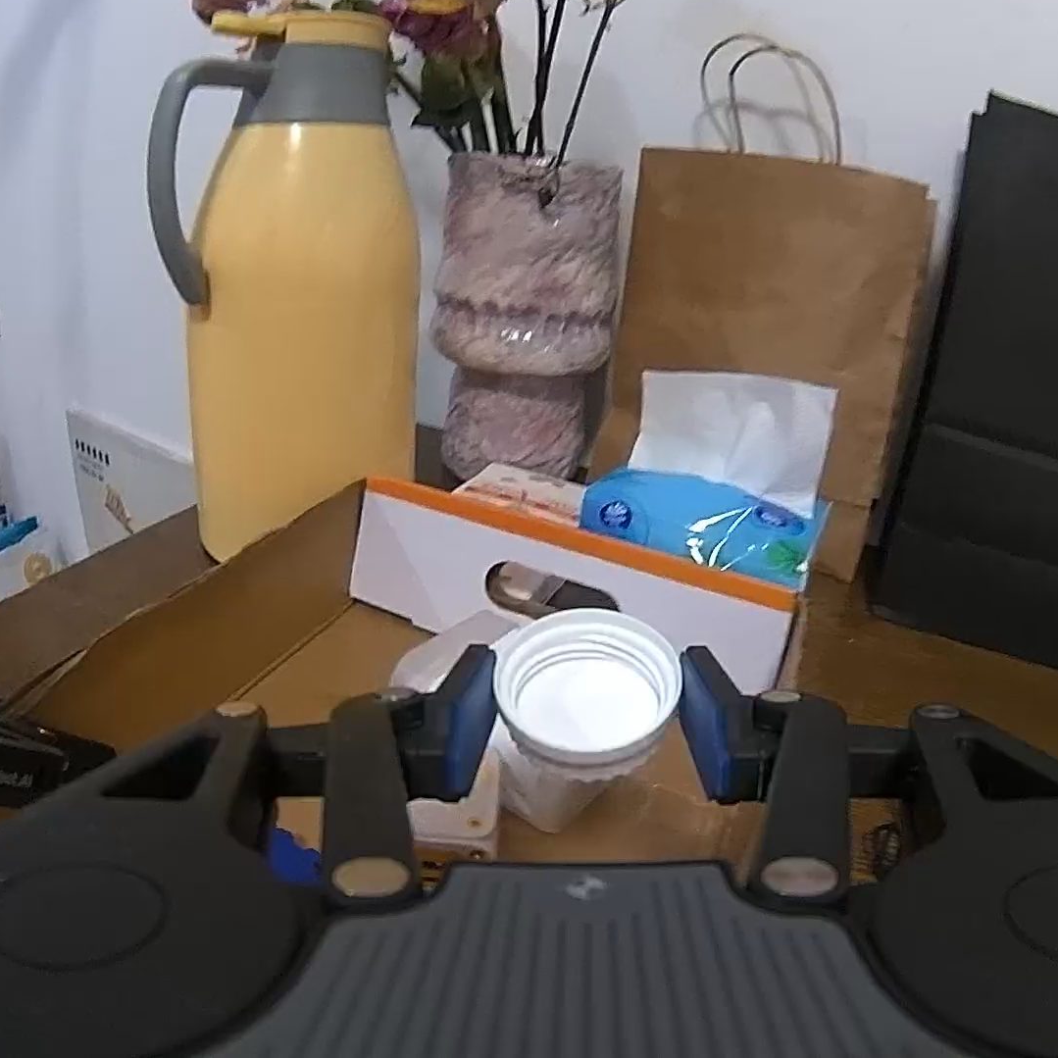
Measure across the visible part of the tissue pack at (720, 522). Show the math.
Real size ≈ 13.4 cm
Edges: (586, 488), (813, 547)
Size in the image = √((813 - 586)² + (547 - 488)²) = 235 px
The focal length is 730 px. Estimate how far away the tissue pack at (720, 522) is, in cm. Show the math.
Depth = focal length · real size / size in the image = 730 · 13.4 / 235 = 41.6 cm
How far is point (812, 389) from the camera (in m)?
0.40
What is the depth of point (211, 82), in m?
0.28
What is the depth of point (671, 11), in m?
0.47
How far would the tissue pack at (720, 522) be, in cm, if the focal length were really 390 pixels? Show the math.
Depth = focal length · real size / size in the image = 390 · 13.4 / 235 = 22.2 cm
